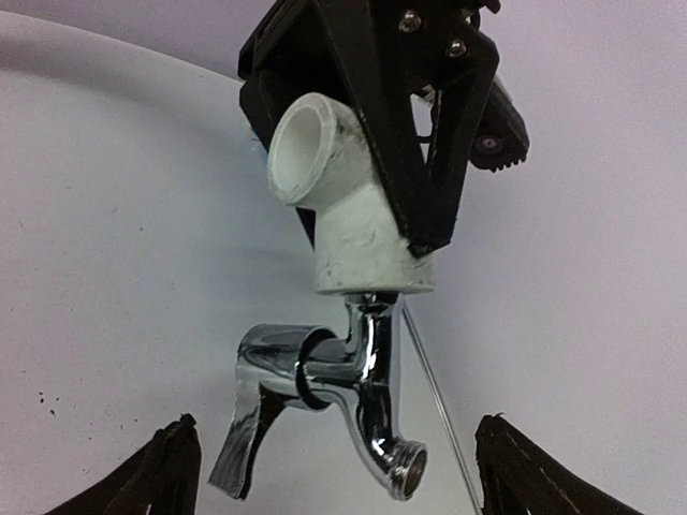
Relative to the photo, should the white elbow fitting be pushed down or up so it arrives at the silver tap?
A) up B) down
B)
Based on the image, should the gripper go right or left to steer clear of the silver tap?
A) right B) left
A)
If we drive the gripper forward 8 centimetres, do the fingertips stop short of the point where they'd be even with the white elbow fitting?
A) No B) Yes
A)
